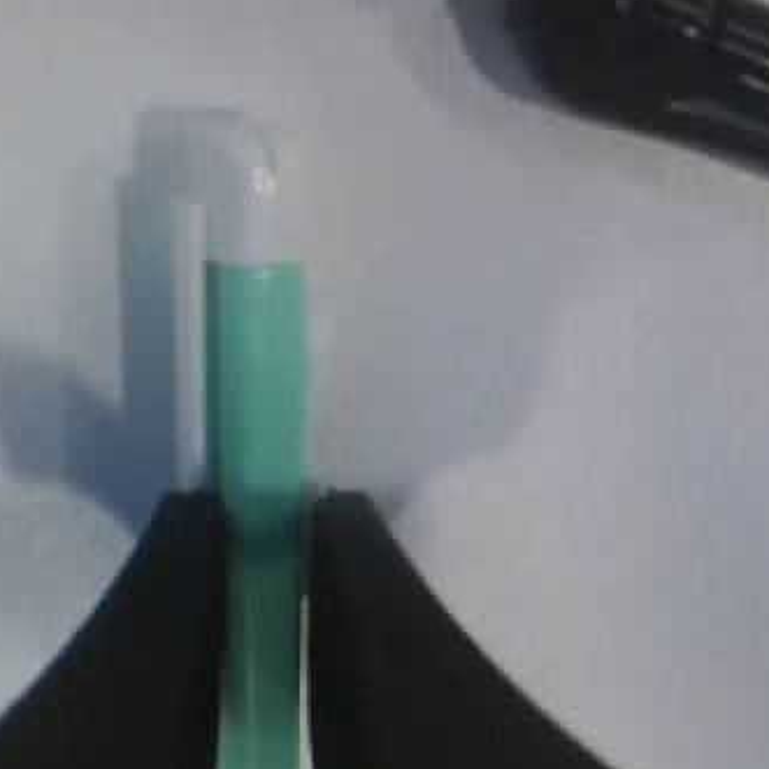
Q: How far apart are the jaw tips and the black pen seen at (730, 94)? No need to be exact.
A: 68 millimeters
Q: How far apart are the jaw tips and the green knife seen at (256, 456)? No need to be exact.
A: 14 millimeters
